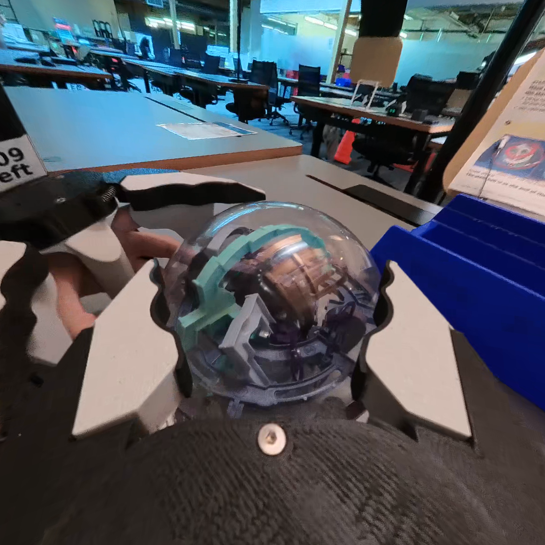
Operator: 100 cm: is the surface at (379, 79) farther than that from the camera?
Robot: yes
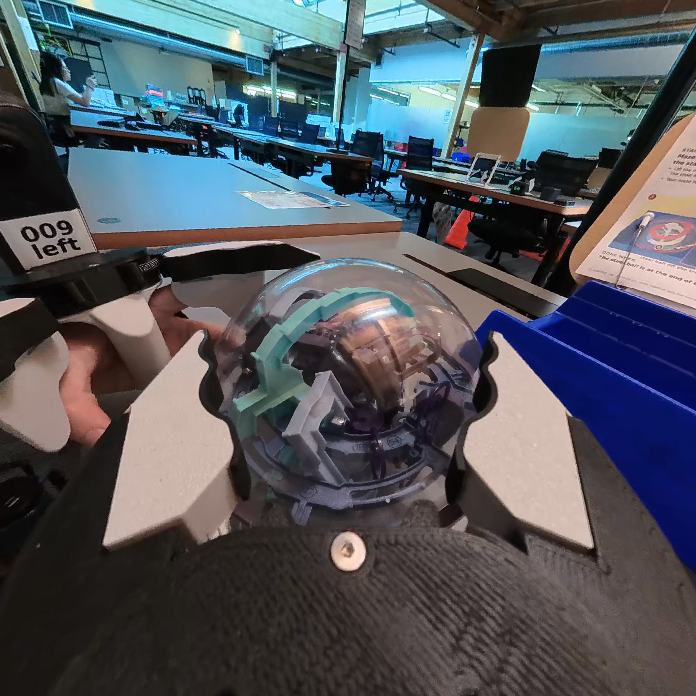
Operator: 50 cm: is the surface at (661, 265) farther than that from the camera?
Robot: no
